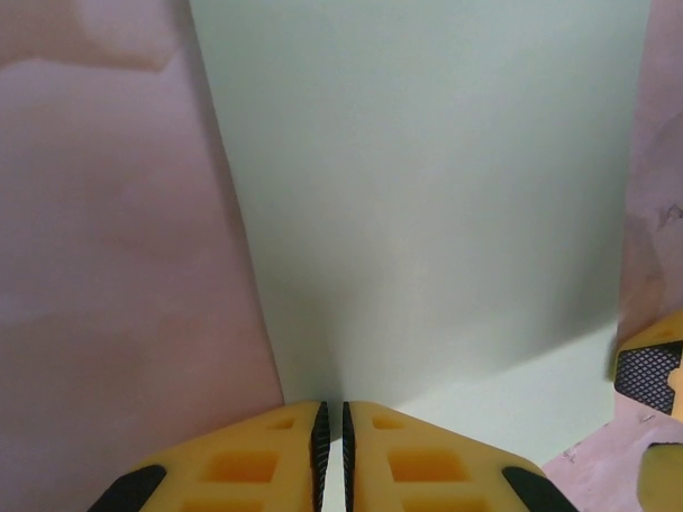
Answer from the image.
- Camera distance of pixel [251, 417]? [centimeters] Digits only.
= 8.5
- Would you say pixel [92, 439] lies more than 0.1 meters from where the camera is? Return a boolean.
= False
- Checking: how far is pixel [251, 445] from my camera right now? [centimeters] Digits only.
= 7.0
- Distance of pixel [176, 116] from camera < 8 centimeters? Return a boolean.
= True
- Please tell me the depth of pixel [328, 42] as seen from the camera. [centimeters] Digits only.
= 7.1
